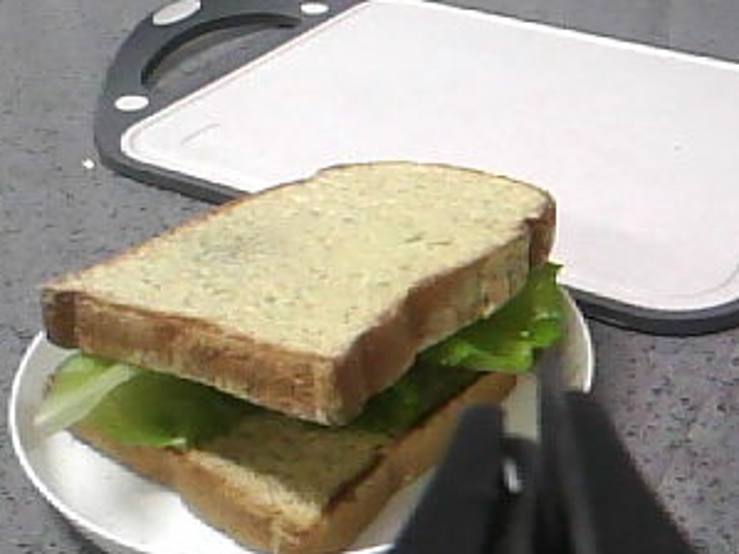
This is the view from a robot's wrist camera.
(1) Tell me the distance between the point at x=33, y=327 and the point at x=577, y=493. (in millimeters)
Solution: approximately 394 mm
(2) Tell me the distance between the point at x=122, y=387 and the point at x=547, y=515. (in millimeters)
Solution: approximately 285 mm
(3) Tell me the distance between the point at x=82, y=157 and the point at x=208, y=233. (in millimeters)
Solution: approximately 198 mm
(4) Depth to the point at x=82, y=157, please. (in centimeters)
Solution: approximately 57.4 cm
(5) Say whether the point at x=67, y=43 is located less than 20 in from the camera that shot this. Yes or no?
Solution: no
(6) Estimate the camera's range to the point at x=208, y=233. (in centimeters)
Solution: approximately 39.7 cm
